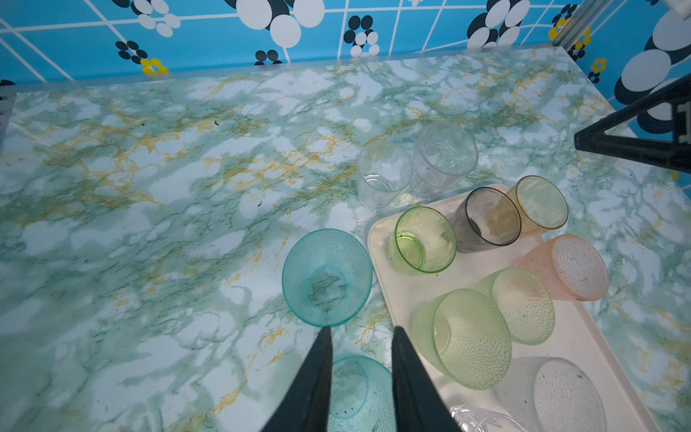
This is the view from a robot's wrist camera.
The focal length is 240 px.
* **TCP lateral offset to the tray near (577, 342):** right by 29.6 centimeters
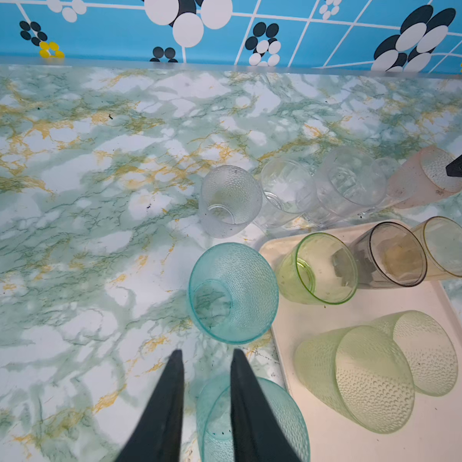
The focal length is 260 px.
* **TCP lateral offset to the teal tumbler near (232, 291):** right by 3.6 centimeters
